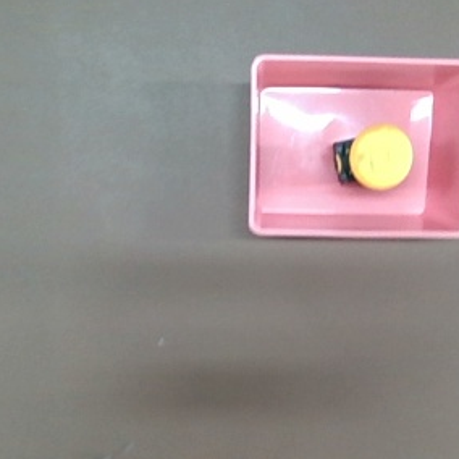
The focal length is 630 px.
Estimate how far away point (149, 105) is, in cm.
44.6
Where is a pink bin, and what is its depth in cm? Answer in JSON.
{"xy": [312, 102], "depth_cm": 44.7}
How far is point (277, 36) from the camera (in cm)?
43.9
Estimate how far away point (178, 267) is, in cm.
47.3
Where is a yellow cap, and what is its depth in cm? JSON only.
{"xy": [380, 151], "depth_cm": 38.1}
